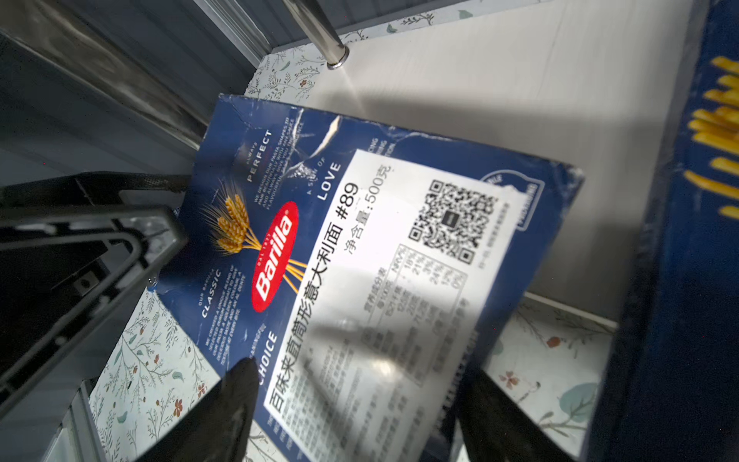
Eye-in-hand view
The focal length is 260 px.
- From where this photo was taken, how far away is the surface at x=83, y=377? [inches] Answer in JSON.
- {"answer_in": 19.3}
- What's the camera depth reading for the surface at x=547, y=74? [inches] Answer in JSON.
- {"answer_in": 6.7}
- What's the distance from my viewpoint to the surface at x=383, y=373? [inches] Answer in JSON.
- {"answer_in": 3.3}
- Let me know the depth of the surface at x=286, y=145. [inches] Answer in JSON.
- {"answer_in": 5.2}
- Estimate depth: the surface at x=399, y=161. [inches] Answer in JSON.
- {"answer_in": 3.7}
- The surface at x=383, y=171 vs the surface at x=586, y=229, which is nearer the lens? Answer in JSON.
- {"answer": "surface at x=383, y=171"}
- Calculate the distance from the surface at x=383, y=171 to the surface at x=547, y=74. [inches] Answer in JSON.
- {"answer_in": 6.2}
